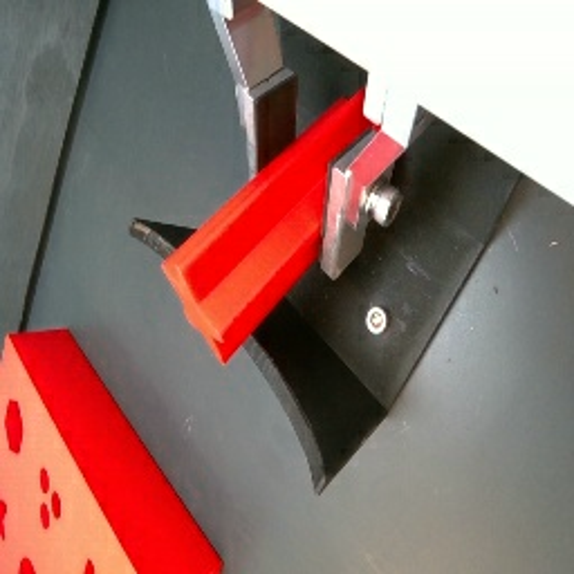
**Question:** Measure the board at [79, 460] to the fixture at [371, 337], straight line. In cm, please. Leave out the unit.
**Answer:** 20.9

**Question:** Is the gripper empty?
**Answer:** No, it is holding a red grooved bar.

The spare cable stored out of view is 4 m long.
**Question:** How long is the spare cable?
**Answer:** 4 m

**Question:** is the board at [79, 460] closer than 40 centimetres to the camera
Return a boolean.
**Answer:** true

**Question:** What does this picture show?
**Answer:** A gripper with metal fingers holds a red grooved bar above a black curved part on a dark grey surface, with a red block with holes in it at the lower left.

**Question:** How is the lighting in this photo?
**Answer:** Bright enough to see clearly

